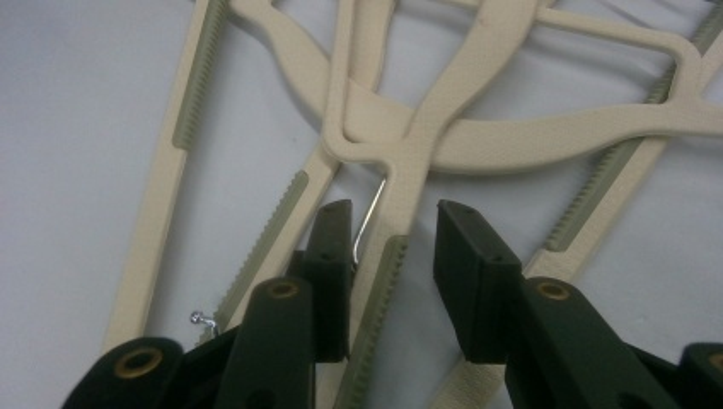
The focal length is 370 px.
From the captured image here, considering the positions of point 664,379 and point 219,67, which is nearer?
point 664,379

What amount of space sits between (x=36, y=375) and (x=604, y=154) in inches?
7.61

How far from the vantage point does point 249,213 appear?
0.413 feet

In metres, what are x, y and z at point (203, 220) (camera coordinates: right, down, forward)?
(-0.054, 0.006, 0.127)

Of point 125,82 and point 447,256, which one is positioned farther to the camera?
point 125,82

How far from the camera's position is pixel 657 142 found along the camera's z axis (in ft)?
0.383

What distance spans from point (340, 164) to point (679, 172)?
0.109 meters

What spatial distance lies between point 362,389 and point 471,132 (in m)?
0.086

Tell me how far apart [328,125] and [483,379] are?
0.303 feet

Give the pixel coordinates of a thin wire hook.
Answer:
[365, 220]

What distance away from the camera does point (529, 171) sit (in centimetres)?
12.0

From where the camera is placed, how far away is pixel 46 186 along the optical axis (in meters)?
0.137

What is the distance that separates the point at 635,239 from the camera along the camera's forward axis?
0.111 meters

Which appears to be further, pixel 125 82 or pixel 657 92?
pixel 125 82

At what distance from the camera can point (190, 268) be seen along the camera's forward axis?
122 millimetres

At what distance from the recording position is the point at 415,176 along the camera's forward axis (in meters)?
0.118

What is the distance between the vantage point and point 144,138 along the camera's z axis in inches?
5.48

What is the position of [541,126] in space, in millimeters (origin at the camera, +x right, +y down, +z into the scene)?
(59, -25, 120)
